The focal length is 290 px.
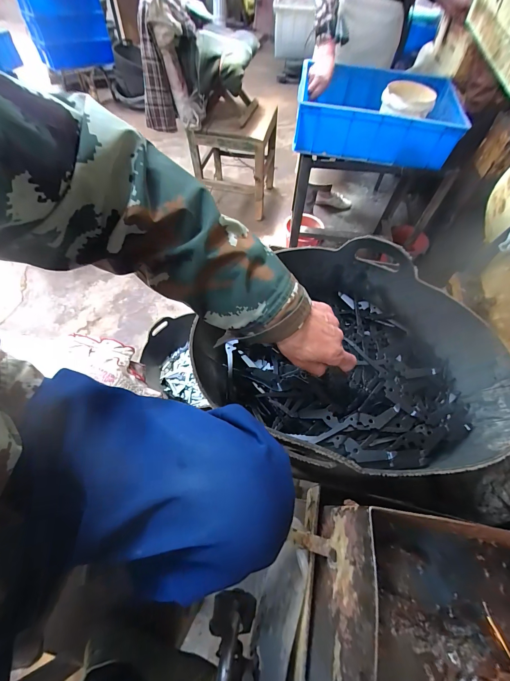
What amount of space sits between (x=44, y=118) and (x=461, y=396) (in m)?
0.588

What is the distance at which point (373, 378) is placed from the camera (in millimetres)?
445

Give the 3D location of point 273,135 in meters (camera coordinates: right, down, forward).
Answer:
(0.117, -1.284, 1.837)

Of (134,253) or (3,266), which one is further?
(3,266)

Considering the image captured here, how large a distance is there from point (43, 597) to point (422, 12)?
7.612ft

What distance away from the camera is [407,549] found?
384 millimetres

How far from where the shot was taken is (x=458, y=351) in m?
0.479

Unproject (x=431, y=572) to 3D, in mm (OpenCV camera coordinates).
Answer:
(226, 297, 374)

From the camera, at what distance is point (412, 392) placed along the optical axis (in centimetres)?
43.4

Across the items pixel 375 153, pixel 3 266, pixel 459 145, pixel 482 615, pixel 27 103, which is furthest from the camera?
pixel 3 266

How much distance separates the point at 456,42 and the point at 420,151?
0.516 m

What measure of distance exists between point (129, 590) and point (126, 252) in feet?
2.039

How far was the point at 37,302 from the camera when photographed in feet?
5.253

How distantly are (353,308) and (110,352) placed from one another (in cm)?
45.6

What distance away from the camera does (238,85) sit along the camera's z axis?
53.49 inches

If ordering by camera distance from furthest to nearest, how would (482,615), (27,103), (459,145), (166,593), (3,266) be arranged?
(3,266) > (459,145) > (482,615) > (166,593) > (27,103)

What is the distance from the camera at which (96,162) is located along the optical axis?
22.7cm

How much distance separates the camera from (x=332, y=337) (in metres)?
0.366

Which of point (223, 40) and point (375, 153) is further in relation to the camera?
point (223, 40)

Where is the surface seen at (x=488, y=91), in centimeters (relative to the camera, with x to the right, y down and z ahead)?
(86.1, -91.8, 108.0)

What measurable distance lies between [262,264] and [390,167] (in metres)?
0.989

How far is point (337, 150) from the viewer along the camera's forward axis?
99.8 centimetres

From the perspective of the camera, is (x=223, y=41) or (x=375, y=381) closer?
(x=375, y=381)
